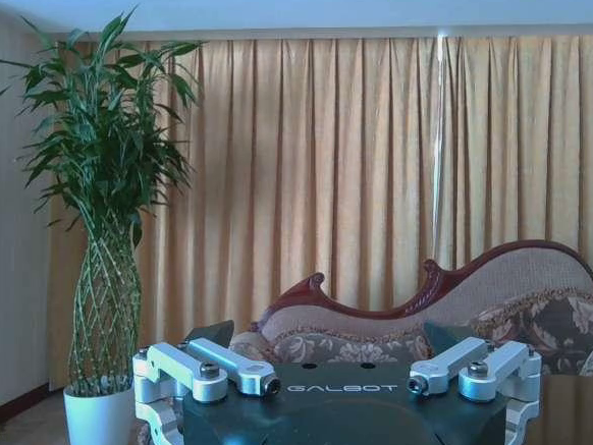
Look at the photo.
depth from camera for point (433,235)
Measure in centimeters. roughly 248.5 cm
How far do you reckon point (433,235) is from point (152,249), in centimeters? roughly 181.6 cm
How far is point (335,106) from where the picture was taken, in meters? roughly 2.590 m
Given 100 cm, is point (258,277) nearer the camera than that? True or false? false
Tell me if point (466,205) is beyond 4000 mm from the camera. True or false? false
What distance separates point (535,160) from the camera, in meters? roughly 2.489 m
